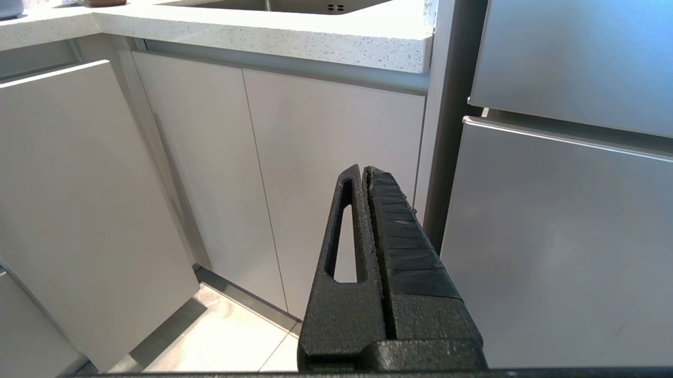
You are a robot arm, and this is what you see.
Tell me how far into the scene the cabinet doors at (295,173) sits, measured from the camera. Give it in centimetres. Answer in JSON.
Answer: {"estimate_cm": 61.9}
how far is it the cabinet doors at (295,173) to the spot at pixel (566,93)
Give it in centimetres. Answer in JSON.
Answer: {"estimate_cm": 43.4}
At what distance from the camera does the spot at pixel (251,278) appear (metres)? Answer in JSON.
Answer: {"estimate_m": 0.938}
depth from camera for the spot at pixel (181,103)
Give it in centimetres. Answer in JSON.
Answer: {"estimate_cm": 68.3}
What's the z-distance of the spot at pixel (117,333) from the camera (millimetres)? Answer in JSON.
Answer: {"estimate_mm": 841}
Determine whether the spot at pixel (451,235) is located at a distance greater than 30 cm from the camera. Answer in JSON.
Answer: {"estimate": true}
